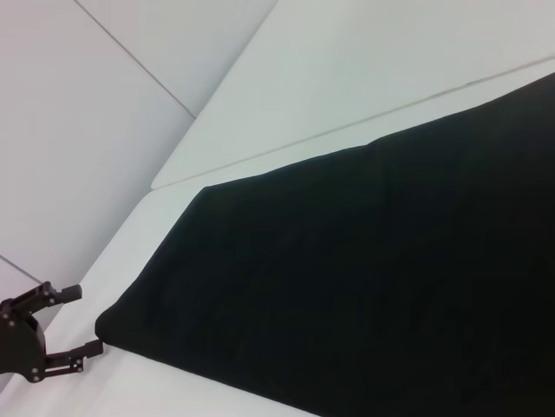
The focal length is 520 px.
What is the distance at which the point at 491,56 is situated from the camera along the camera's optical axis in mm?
433

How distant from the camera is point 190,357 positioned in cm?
44.5

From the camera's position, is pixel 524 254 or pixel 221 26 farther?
pixel 221 26

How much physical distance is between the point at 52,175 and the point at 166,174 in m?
0.18

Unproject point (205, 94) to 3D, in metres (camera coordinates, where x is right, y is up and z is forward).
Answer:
(-0.151, 0.225, 1.027)

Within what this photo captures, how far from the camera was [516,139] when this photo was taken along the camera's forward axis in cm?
34.6

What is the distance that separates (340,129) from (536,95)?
0.689ft

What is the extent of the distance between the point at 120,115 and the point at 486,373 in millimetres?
808

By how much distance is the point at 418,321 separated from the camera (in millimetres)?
302

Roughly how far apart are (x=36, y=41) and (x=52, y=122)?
0.13 meters

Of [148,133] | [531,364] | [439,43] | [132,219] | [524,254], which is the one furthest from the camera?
[148,133]

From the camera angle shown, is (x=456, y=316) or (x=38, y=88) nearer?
(x=456, y=316)

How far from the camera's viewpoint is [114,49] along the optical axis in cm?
92.2

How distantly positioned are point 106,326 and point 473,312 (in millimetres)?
448

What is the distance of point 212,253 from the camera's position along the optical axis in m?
0.55

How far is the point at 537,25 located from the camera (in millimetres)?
417

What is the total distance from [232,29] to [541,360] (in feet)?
3.16

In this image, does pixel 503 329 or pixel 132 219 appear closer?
pixel 503 329

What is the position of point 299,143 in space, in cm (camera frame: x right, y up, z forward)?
(1.9, 7.3, 58.5)

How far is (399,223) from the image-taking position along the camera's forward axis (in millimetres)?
370

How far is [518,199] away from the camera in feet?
1.02

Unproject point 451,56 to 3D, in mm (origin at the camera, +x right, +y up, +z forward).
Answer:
(152, 138, 479)

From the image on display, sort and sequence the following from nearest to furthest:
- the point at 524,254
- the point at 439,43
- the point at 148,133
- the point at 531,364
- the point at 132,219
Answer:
the point at 531,364 → the point at 524,254 → the point at 439,43 → the point at 132,219 → the point at 148,133
